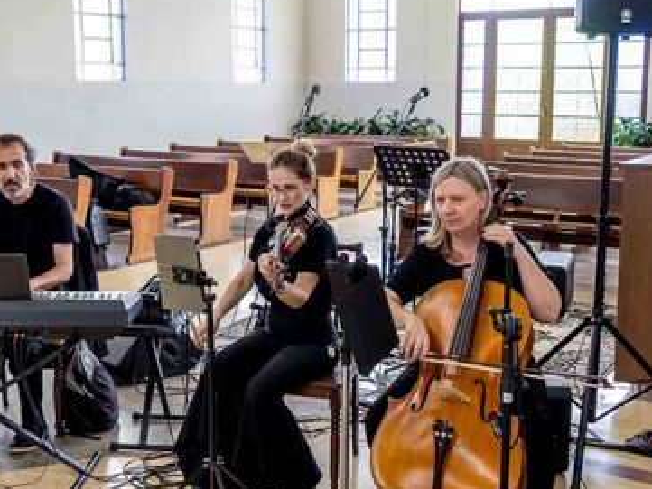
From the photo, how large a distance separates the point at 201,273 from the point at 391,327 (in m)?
0.60

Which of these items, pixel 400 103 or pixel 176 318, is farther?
pixel 400 103

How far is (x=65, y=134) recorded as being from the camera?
38.2 ft

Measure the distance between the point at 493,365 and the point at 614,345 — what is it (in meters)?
2.77

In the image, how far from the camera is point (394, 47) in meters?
15.1

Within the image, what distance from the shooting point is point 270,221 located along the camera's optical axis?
11.0 feet

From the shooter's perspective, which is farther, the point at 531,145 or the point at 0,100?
the point at 531,145

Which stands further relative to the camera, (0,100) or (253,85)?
(253,85)

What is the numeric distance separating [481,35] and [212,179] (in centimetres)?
700

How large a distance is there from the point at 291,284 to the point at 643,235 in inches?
72.0

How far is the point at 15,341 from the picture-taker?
360cm

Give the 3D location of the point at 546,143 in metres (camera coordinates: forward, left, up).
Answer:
(14.13, -3.10, 1.43)

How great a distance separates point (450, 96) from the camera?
14.8 meters

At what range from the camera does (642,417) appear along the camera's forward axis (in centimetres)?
420

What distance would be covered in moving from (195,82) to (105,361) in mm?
9546

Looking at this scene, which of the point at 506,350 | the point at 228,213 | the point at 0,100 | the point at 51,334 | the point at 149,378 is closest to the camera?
the point at 506,350

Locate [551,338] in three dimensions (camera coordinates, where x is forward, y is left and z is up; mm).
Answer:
(5453, -1230, -514)

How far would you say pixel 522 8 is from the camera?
1411cm

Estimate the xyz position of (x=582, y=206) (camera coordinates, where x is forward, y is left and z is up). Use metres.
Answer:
(6.52, -1.66, 0.25)

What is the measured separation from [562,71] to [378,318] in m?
12.3

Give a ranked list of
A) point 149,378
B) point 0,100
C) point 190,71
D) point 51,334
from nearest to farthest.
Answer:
point 51,334 → point 149,378 → point 0,100 → point 190,71

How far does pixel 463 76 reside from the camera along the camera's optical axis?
14.7 meters

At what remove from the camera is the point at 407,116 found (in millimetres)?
14787
